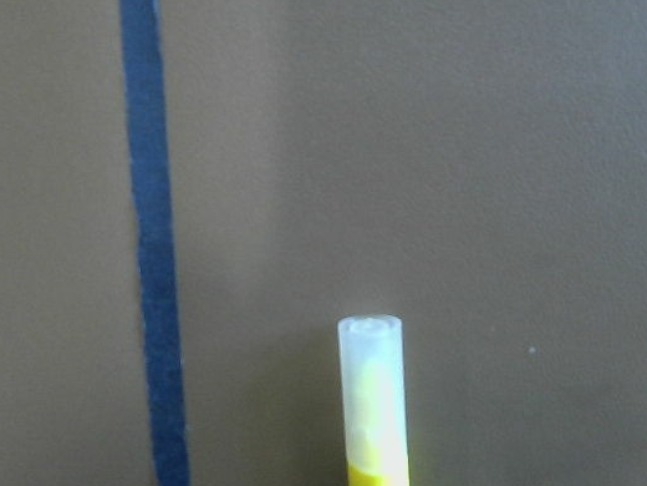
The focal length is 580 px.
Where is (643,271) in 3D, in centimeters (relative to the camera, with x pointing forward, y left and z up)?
(14.3, -8.1, -0.7)

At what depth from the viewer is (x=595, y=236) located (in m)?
0.14

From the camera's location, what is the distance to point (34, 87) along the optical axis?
0.15 m

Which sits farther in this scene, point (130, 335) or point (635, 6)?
point (130, 335)

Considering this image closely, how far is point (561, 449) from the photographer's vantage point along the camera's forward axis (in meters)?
0.15

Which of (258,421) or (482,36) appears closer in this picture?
(482,36)

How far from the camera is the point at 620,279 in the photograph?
144 mm

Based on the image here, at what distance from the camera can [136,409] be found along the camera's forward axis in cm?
16.1

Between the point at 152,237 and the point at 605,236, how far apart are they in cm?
11.6

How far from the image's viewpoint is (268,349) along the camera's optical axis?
15.5 cm

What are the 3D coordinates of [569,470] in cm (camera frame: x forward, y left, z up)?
(15.4, -6.6, -6.1)

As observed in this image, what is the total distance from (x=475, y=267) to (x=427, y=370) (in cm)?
3.0

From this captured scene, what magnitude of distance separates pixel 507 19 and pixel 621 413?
4.15 inches

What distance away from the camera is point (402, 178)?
0.472 ft

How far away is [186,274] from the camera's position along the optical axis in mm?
153

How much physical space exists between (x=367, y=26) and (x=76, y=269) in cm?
9.8

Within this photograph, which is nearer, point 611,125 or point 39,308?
point 611,125

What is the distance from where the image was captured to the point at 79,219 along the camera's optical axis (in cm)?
15.3

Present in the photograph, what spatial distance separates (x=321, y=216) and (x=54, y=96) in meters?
0.07

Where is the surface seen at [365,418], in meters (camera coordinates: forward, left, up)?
(0.147, -0.011, -0.044)

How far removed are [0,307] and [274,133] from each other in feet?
0.29
